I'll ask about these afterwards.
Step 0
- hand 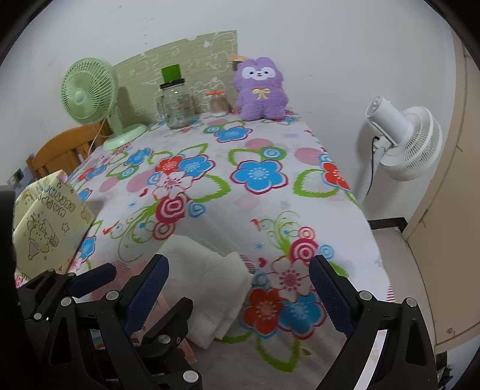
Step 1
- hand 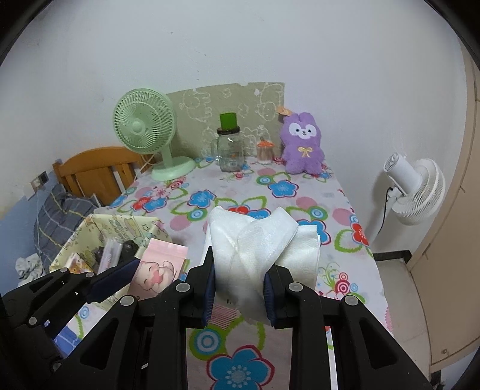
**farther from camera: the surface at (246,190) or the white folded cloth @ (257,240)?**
surface at (246,190)

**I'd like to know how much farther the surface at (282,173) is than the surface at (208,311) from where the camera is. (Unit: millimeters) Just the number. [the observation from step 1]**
490

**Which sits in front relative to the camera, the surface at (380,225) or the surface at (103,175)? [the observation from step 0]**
surface at (103,175)

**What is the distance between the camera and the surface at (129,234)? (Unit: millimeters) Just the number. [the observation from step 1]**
303

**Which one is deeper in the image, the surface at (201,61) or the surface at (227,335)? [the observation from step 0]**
surface at (201,61)

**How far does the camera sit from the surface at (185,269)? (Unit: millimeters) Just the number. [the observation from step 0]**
142

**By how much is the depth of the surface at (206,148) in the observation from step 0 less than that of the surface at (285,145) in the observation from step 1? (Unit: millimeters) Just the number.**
226

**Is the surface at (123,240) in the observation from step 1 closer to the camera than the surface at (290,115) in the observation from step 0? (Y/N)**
Y

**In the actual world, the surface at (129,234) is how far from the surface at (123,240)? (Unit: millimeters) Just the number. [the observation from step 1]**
32

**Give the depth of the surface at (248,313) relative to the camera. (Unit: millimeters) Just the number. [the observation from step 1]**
103

